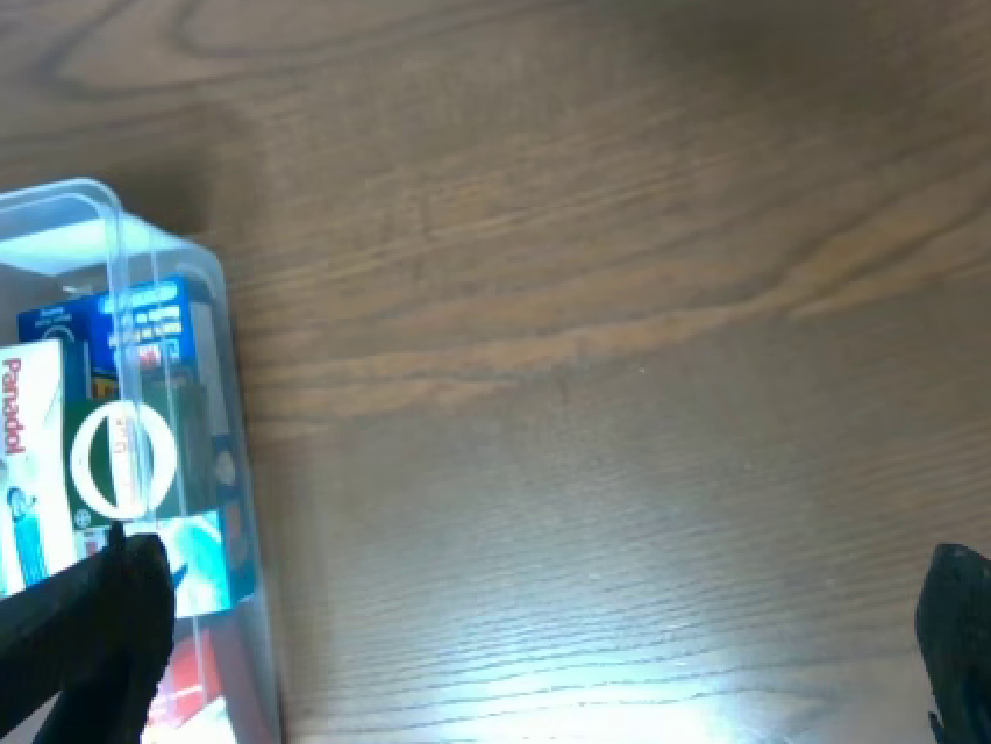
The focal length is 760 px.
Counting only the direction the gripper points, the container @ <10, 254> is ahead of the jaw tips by 29.1 cm.
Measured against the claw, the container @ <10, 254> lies left.
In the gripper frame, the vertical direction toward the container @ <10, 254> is down.
